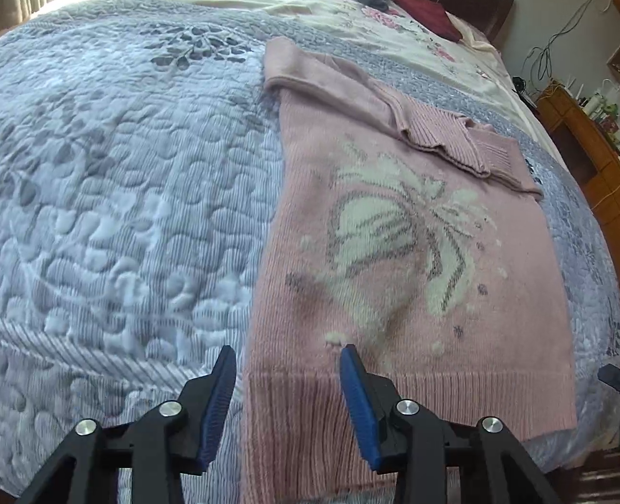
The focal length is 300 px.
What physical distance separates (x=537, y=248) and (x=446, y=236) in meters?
0.212

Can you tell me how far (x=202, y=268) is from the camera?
0.174 metres

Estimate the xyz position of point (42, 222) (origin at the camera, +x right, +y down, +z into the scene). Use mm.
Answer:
(-174, -25, 134)

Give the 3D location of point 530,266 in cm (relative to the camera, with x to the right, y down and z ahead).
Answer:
(29.1, 1.2, 30.8)

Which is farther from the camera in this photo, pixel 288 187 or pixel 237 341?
pixel 288 187

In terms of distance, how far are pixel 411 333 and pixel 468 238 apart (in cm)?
14.7

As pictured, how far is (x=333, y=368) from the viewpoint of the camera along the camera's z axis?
15.3 centimetres

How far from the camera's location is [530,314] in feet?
0.876

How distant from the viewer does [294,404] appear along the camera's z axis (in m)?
0.134

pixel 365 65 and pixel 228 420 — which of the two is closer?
pixel 228 420

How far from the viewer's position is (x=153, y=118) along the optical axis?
21.2 centimetres

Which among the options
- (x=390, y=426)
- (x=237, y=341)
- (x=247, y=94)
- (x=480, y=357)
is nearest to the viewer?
(x=390, y=426)

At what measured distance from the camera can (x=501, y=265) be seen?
28.2 cm

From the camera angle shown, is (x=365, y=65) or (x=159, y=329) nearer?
(x=159, y=329)

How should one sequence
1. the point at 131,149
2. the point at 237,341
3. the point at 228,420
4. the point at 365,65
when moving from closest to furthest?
the point at 228,420
the point at 237,341
the point at 131,149
the point at 365,65

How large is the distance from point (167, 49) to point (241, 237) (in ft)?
1.041

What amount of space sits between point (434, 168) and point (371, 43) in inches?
17.52

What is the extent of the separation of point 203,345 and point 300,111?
0.810 feet

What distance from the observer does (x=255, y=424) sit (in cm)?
12.4

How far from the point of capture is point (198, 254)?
17.7 cm

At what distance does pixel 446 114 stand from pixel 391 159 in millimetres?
252

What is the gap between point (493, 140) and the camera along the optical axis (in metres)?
0.458

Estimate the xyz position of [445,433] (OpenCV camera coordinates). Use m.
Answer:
(0.039, 0.049, 0.064)
